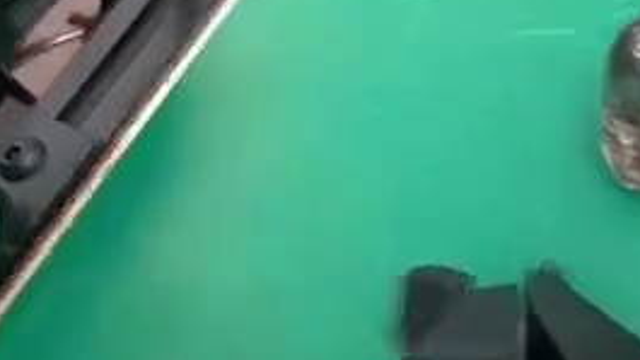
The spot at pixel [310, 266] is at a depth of 12 centimetres.
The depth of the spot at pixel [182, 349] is 12 centimetres.
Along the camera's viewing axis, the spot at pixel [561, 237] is 11 centimetres out.
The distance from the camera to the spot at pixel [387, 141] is 13 centimetres.
